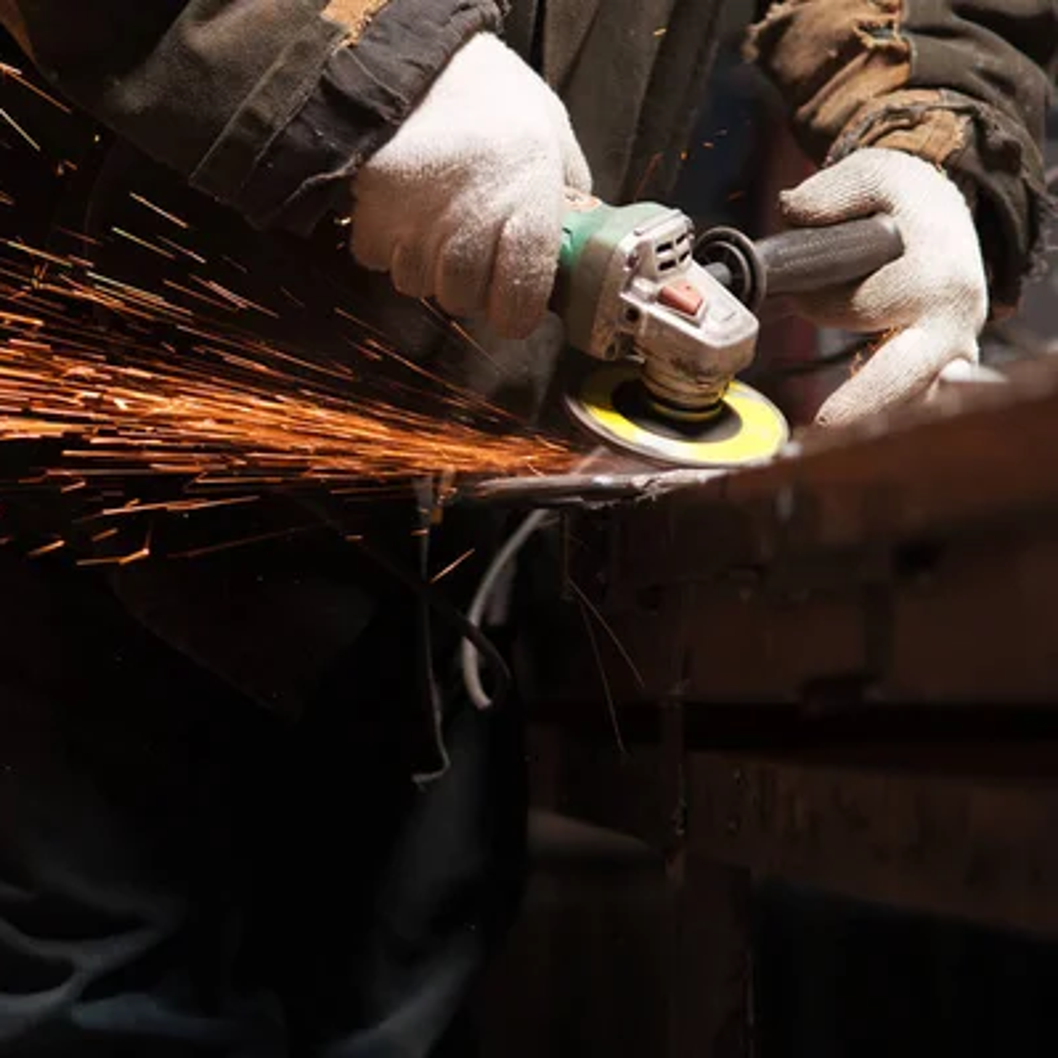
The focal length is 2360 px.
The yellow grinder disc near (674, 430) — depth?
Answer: ~1.31 metres.
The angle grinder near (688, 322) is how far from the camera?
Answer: ~1.23 metres.
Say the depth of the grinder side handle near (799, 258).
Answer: ~1.36 metres.
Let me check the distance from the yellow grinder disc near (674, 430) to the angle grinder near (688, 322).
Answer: ~0.09 metres.
